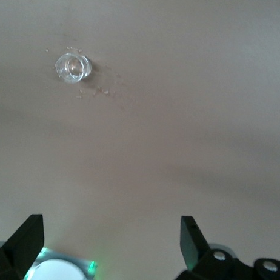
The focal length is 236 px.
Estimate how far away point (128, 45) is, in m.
0.431
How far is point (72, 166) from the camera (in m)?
0.526
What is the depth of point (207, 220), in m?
0.541
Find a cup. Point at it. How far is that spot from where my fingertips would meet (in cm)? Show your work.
Where the fingertips would meet: pixel (113, 221), depth ≈ 16.4 cm
Cup: pixel (72, 68), depth ≈ 45.4 cm
Ahead = object depth − fingertip depth = 45.4 − 16.4 = 29.0 cm
Right of the fingertips ≈ -9.8 cm
Down from the fingertips ≈ -19.0 cm
Total distance = √(ahead² + right² + down²) = √(29.0² + (-9.8)² + (-19.0)²) = 36.0 cm
